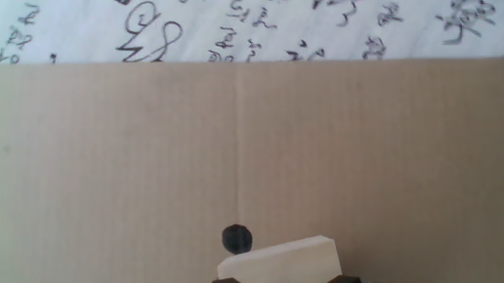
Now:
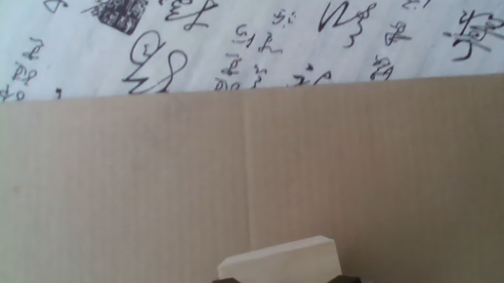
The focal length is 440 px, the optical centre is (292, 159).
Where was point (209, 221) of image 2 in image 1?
[197, 190]
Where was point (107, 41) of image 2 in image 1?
[103, 9]
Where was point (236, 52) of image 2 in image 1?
[231, 25]
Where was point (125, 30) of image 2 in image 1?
[121, 0]
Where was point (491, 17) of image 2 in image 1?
[482, 1]
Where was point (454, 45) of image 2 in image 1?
[446, 28]
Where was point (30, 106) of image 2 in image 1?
[25, 70]
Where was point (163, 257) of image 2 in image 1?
[149, 223]
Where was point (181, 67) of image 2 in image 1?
[175, 38]
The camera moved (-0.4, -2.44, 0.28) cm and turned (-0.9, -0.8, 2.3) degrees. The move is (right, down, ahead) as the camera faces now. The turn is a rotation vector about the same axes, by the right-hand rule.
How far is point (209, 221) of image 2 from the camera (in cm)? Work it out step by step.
Match in image 1: (197, 190)
Lens distortion: small
Without the rotation = (197, 190) rotated by (0.9, 0.8, -2.3) degrees = (205, 187)
Disparity in y = 187 − 221 = -34 px
Pixels from centre = 187 − 159 = 28 px
Depth = (focal length × move down − pixels from centre × move ahead) ÷ disparity = (440 × (-2.44) − 28 × 0.28) ÷ (-34) = (-1073.6 − 7.84) ÷ (-34) = -1081.44 ÷ (-34) = 31.8 cm
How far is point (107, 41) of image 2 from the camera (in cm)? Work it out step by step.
Match in image 1: (103, 9)
Lens distortion: small
Without the rotation = (103, 9) rotated by (0.9, 0.8, -2.3) degrees = (103, 10)
Disparity in y = 10 − 41 = -31 px
Pixels from centre = 10 − 159 = -149 px
Depth = (focal length × move down − pixels from centre × move ahead) ÷ disparity = (440 × (-2.44) − (-149) × 0.28) ÷ (-31) = (-1073.6 − (-41.72)) ÷ (-31) = -1031.88 ÷ (-31) = 33.3 cm
